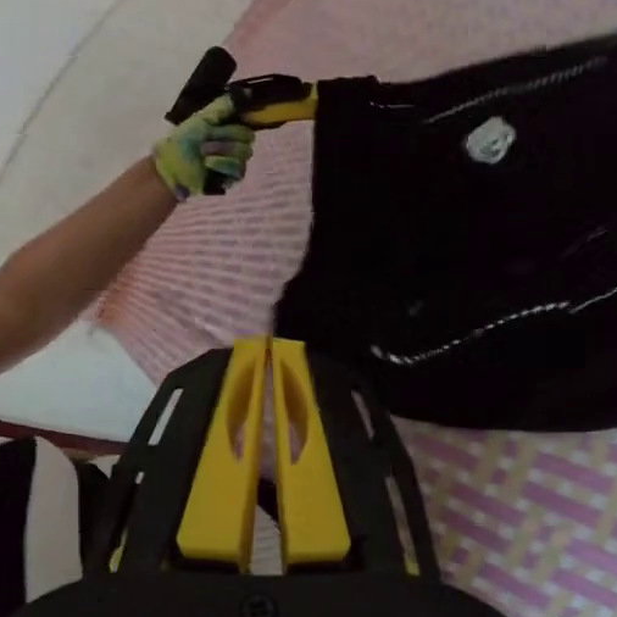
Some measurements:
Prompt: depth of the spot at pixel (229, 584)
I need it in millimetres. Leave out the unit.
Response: 42

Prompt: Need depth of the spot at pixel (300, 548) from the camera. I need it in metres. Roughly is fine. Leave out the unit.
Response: 0.06

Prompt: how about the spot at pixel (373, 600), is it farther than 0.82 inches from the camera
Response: Yes

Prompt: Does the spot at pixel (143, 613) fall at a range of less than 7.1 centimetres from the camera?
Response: Yes

